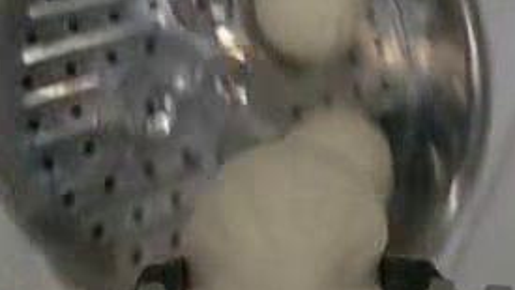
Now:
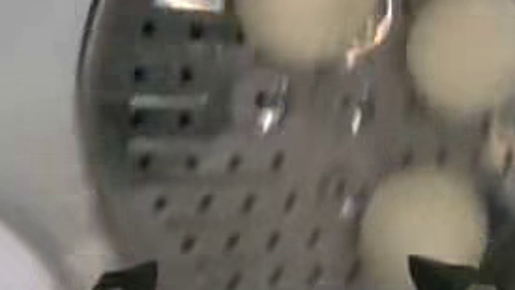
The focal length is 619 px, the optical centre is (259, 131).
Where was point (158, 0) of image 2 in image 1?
[26, 54]
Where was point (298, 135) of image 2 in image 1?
[196, 126]
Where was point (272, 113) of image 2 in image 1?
[166, 115]
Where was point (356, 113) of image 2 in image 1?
[239, 88]
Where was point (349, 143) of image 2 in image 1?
[244, 116]
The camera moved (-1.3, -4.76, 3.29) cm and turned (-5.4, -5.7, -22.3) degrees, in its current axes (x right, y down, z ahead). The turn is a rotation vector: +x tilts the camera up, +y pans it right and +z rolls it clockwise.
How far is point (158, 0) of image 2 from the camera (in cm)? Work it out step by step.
In image 1: (26, 54)
Lens distortion: small
Without the rotation = (26, 54) rotated by (5.4, 5.7, 22.3) degrees = (145, -73)
Parallax in y = -73 - 0 = -73 px
Pixels from centre = -73 - 131 = -204 px
Depth = (focal length * move down - pixels from centre * move ahead) / parallax = (619 * (-4.76) - (-204) * 3.29) / (-73) = (-2946.44 - (-671.16)) / (-73) = -2275.28 / (-73) = 31.2 cm
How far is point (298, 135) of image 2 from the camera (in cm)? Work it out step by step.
In image 1: (196, 126)
Lens distortion: small
Without the rotation = (196, 126) rotated by (5.4, 5.7, 22.3) degrees = (274, 57)
Parallax in y = 57 - 135 = -78 px
Pixels from centre = 57 - 131 = -74 px
Depth = (focal length * move down - pixels from centre * move ahead) / parallax = (619 * (-4.76) - (-74) * 3.29) / (-78) = (-2946.44 - (-243.46)) / (-78) = -2702.98 / (-78) = 34.7 cm
